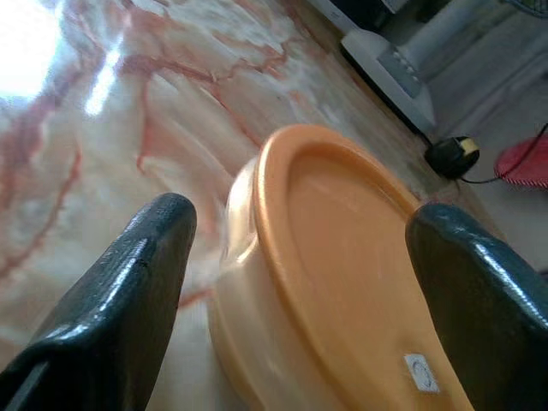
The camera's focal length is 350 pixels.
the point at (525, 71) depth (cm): 71.2
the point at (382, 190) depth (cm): 18.9
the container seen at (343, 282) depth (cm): 12.2
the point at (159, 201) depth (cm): 9.6
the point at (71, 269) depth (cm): 10.9
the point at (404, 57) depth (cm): 69.8
